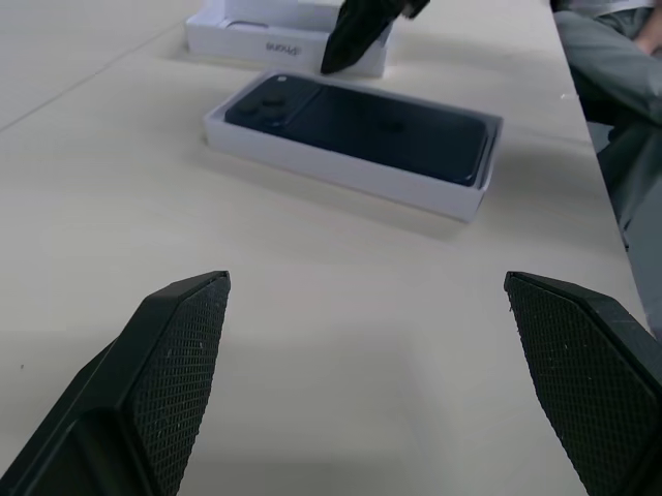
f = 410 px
Guess how far pixel <579, 125> is from the lens.
Answer: Approximately 0.30 m
Guess how far pixel <283, 90> is from the lens.
Answer: Approximately 0.27 m
Guess how far pixel <370, 16> is from the lens.
Answer: Approximately 0.29 m
Guess how far pixel <92, 84> is from the lens.
Answer: Approximately 0.30 m
